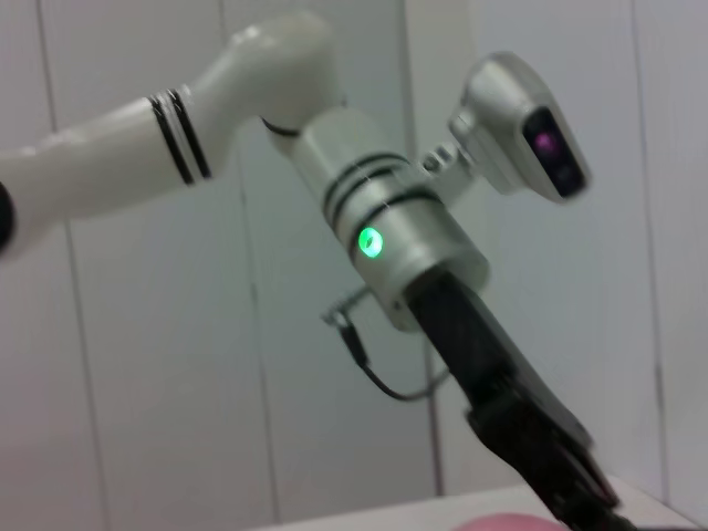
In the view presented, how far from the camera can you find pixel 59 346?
4.649 feet

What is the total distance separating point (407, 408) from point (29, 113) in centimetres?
98.9

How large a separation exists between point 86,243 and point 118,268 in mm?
80

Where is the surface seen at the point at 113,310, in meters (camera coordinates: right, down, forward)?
(-0.522, 0.091, 1.418)

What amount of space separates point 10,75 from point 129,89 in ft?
0.735

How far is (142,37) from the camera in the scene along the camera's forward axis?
132.0 cm

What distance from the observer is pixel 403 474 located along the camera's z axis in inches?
59.96

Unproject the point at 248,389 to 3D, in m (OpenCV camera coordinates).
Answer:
(-0.248, 0.269, 1.467)

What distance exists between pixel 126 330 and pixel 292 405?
38.9 centimetres

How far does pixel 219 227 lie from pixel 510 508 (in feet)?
2.954

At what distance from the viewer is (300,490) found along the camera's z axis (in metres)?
1.505

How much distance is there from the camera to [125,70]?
1.324 metres

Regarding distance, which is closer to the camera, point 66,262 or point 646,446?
point 646,446

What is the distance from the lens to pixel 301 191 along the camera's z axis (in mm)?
1416

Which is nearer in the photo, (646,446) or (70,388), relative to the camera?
(646,446)

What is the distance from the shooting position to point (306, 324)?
4.786ft

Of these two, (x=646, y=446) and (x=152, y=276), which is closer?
(x=646, y=446)

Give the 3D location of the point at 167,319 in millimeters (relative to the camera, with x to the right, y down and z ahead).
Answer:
(-413, 111, 1431)

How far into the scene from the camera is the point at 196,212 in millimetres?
1408

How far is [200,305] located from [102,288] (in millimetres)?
204

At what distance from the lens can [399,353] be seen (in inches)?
58.34
